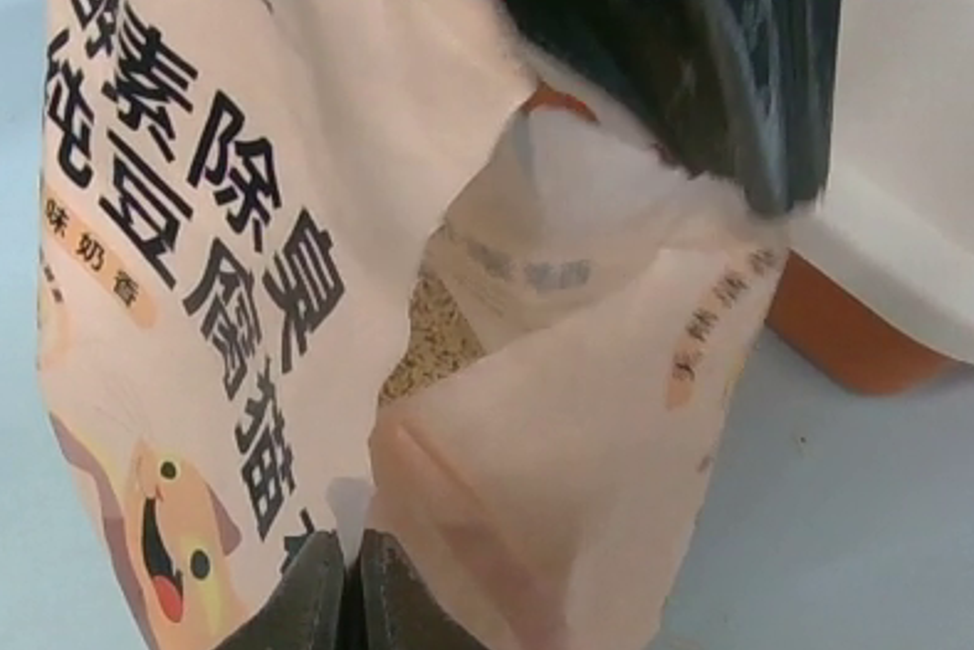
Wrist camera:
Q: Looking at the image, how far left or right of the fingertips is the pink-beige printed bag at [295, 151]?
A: The arm's lateral step to align the jaws with the pink-beige printed bag is 0.9 cm to the left.
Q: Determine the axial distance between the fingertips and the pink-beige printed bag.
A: The approach-axis offset between the TCP and the pink-beige printed bag is 5.4 cm.
